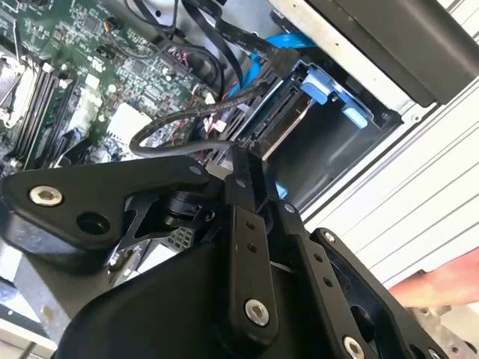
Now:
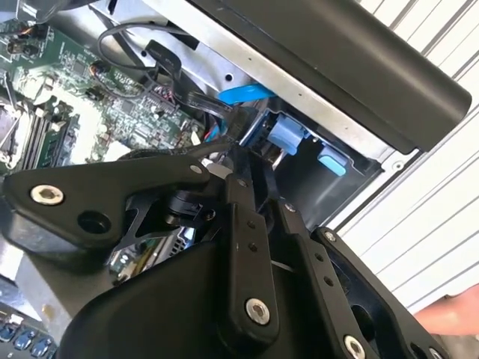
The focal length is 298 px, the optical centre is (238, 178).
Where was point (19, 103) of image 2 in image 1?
[24, 57]
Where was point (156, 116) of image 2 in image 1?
[168, 78]
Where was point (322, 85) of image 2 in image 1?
[358, 36]
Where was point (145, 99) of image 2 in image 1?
[157, 60]
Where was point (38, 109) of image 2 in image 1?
[45, 64]
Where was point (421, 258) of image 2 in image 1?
[408, 230]
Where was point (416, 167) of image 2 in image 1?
[411, 143]
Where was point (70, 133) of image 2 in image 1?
[76, 92]
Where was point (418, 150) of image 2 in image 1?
[435, 104]
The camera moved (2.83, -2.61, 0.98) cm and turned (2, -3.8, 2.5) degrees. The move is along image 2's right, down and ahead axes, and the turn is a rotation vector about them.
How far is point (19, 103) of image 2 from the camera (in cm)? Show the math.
Match in image 1: (24, 57)
Lens distortion: small
Corrected for the turn = (24, 57) rotated by (-2, 3.8, -2.5) degrees = (51, 82)
Parallax in x = 51 - 19 = 32 px
Pixels from centre = 51 - 238 = -187 px
Depth = (focal length * move right - pixels from centre * move ahead) / parallax = (298 * 2.83 - (-187) * 0.98) / 32 = (843.34 - (-183.26)) / 32 = 1026.6 / 32 = 32.1 cm
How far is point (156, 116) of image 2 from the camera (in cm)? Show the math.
Match in image 1: (168, 78)
Lens distortion: small
Corrected for the turn = (168, 78) rotated by (-2, 3.8, -2.5) degrees = (185, 93)
Parallax in x = 185 - 156 = 29 px
Pixels from centre = 185 - 238 = -53 px
Depth = (focal length * move right - pixels from centre * move ahead) / parallax = (298 * 2.83 - (-53) * 0.98) / 29 = (843.34 - (-51.94)) / 29 = 895.28 / 29 = 30.9 cm
